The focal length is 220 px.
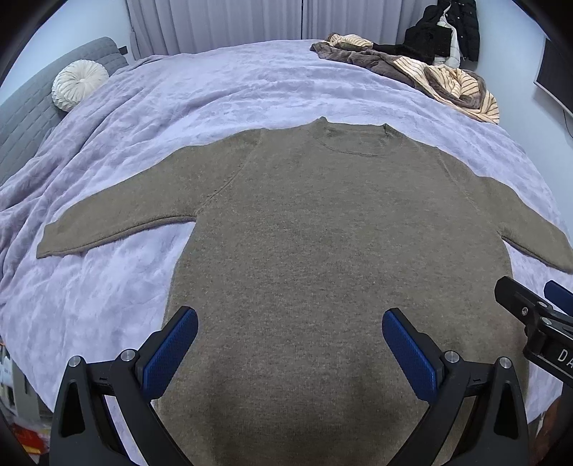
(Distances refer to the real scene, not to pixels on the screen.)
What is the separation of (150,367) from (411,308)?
0.20 m

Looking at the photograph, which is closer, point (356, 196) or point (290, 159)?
point (356, 196)

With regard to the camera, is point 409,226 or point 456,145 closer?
point 409,226

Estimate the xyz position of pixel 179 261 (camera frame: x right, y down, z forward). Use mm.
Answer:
(-113, 17, 210)

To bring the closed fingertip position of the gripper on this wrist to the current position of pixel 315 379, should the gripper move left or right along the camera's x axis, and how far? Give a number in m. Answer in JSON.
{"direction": "right", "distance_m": 0.021}

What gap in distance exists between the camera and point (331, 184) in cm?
26.3

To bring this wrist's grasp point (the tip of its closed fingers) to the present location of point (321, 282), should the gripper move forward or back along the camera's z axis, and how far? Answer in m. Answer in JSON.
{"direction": "forward", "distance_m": 0.064}

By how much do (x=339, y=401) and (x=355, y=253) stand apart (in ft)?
0.45

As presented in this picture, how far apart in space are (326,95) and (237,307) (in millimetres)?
472

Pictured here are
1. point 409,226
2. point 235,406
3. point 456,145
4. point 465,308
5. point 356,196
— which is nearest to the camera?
point 235,406

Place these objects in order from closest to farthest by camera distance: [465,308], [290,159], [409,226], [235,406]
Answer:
1. [235,406]
2. [465,308]
3. [409,226]
4. [290,159]

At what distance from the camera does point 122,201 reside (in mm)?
271

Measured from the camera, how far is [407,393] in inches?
5.16

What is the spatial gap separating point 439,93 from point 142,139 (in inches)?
32.02

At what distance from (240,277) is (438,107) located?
1.960 feet

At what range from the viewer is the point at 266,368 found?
0.16 m

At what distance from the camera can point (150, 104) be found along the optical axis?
1.601 feet

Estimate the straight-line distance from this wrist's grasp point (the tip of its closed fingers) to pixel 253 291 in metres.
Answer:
0.07

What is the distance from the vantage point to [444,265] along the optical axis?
195mm

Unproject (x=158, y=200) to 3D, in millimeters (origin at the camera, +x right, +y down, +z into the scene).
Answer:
(-179, -61, 264)

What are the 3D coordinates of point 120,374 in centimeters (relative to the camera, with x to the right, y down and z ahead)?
(-6.0, 4.6, 5.1)

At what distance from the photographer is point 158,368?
0.215 feet

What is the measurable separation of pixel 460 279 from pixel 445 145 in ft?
0.98

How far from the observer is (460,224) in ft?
0.74

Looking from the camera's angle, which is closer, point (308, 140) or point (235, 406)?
point (235, 406)

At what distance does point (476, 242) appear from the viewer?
210mm

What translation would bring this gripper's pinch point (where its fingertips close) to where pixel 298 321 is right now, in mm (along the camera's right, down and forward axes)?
(8, 28, 46)
